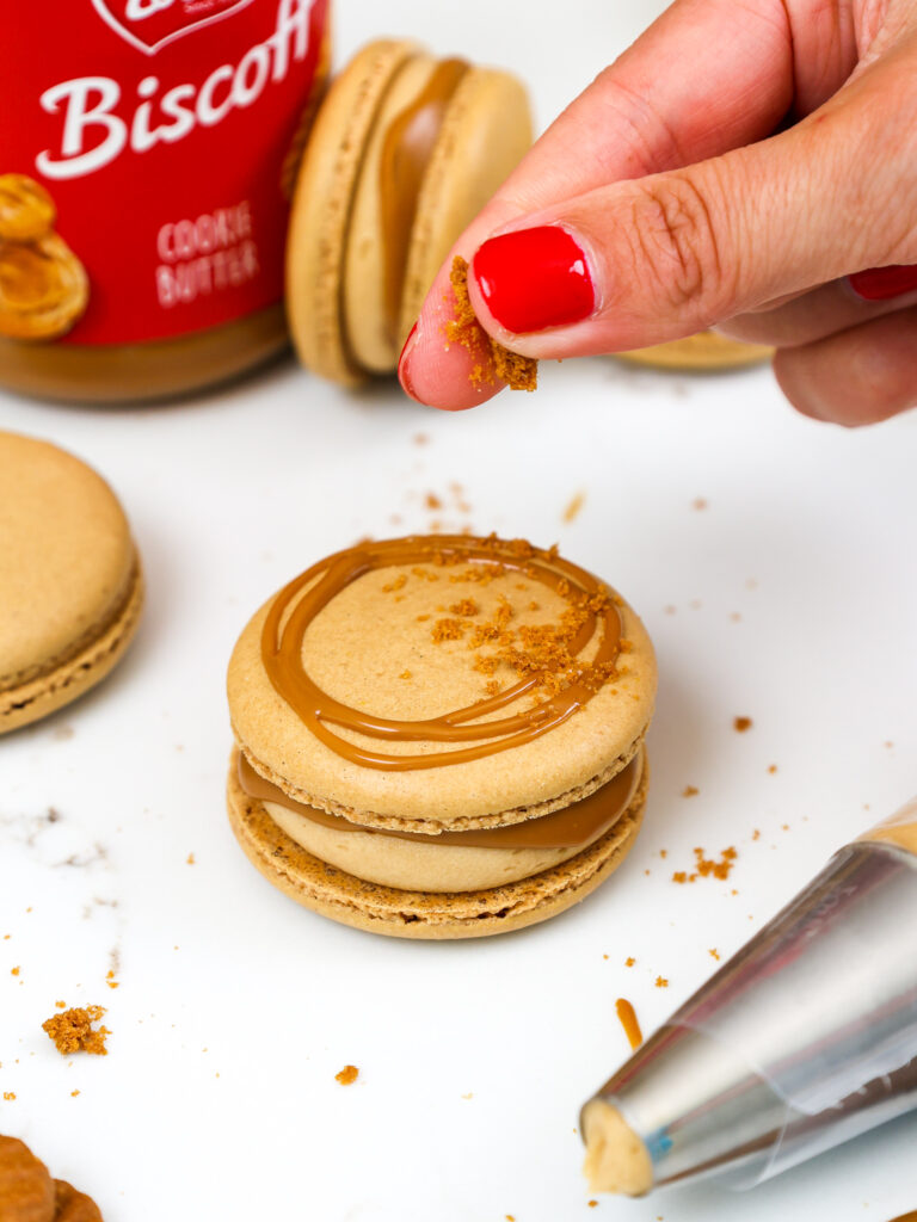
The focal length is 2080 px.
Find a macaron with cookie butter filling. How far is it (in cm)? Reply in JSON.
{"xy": [441, 736], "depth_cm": 22.4}
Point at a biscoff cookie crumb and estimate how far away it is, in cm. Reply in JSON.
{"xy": [479, 338], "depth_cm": 23.0}
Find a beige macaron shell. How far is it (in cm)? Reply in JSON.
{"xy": [434, 687], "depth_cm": 23.0}
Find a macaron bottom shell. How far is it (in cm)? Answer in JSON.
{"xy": [420, 903], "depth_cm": 23.1}
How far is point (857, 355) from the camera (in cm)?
27.4
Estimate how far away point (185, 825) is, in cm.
25.1
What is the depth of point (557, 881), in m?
0.233
